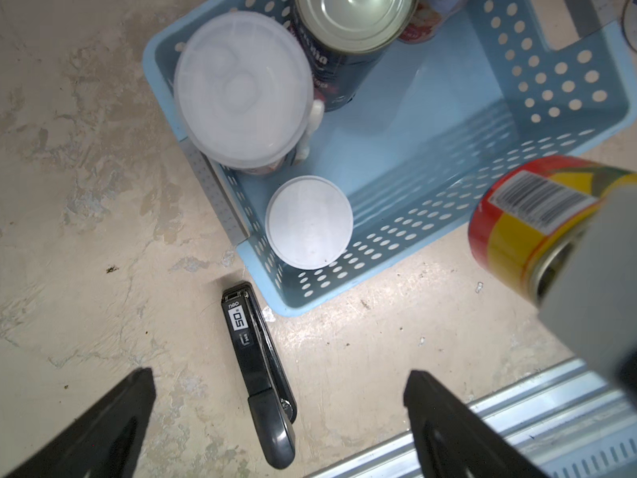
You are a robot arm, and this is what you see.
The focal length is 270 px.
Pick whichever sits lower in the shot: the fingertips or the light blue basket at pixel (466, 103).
The fingertips.
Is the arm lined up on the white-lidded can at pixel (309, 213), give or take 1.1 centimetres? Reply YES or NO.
NO.
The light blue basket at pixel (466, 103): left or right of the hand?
Right.
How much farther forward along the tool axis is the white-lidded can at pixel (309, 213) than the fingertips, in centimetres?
Approx. 11.9 centimetres.
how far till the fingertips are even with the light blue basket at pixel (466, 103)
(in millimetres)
Approx. 226 millimetres.
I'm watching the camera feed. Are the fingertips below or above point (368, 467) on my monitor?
Above.
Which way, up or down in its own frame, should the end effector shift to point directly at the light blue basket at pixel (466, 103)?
Up.
